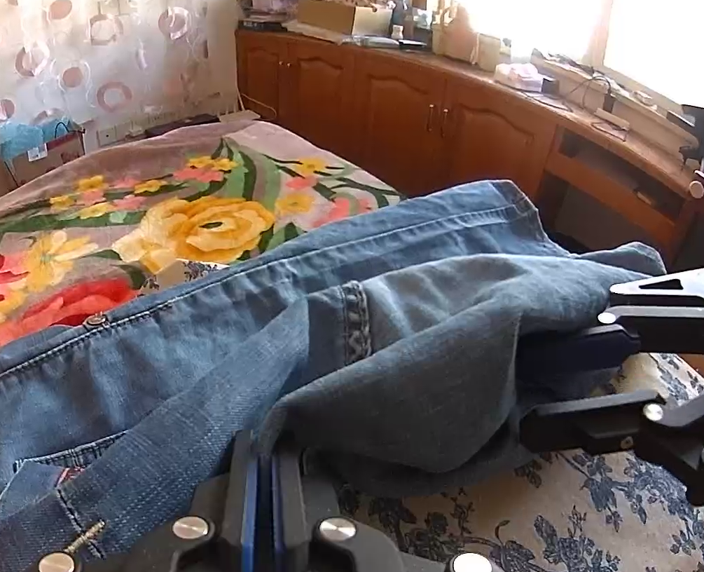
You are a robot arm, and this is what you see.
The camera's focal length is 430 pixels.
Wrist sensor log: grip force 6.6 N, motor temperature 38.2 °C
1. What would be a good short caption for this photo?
Robot grippers handling denim on a bed
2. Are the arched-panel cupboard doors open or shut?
Shut
3. Depth estimate for the blue-flowered sheet @ (556,570), please. No need to be exact. Reply in plain English.
The camera sees the blue-flowered sheet @ (556,570) at a depth of 16 centimeters.
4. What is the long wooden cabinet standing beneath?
The wooden cabinet is beneath the bright window.
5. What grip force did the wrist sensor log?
The logged grip force was 6.6 N.
6. How much distance separates the camera from pixel (156,24)? No need to be exact. Reply in plain English.
The distance between the lens and pixel (156,24) is 142 centimeters.
